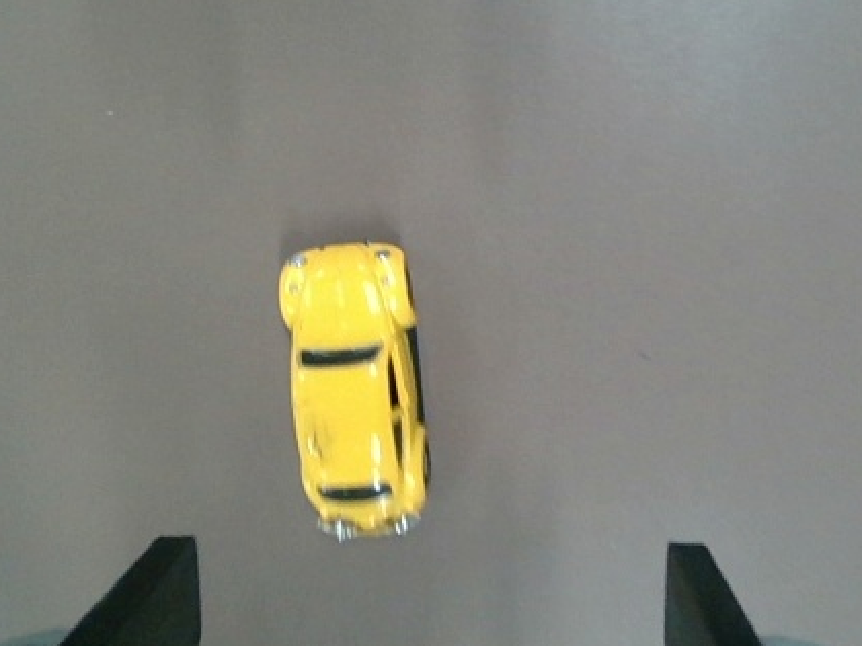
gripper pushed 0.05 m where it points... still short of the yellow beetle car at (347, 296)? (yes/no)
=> yes
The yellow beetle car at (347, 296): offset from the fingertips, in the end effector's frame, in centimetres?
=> The hand-frame displacement from the fingertips to the yellow beetle car at (347, 296) is 4 cm left, 4 cm up and 11 cm forward.
